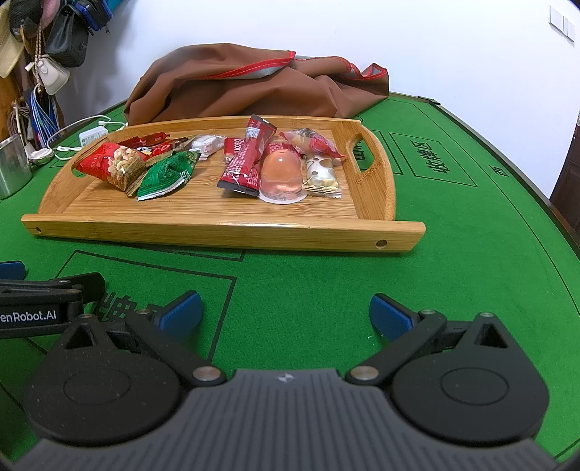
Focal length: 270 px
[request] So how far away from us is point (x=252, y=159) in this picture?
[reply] 246 millimeters.
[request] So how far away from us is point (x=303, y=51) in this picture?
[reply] 685 millimeters.
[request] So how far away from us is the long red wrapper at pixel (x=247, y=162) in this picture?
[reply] 241 millimeters.
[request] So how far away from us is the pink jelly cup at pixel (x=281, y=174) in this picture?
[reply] 220 millimeters.
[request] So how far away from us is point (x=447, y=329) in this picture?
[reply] 75 millimeters.
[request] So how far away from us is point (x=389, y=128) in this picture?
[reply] 435 millimeters.
